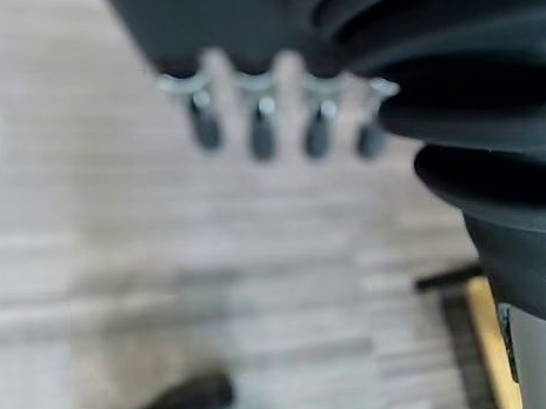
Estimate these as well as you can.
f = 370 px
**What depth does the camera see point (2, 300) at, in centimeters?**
About 51.4 centimeters from the camera.

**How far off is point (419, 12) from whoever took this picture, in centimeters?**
Its depth is about 6.9 centimeters.

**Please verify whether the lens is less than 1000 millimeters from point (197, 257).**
yes

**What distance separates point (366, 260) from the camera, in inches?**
That's 24.4 inches.

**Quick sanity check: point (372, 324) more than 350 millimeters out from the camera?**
yes

